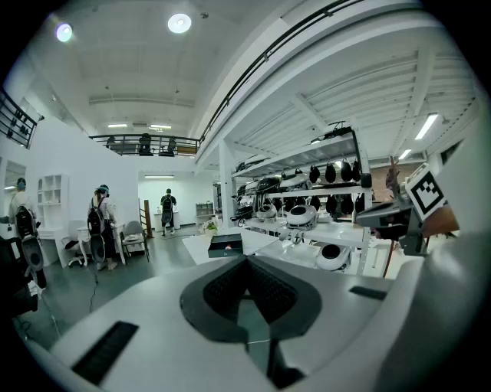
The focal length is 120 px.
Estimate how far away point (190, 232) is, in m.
4.051
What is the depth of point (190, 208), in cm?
514.0
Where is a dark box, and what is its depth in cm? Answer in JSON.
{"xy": [219, 243], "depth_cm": 84.8}
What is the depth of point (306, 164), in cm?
155.4
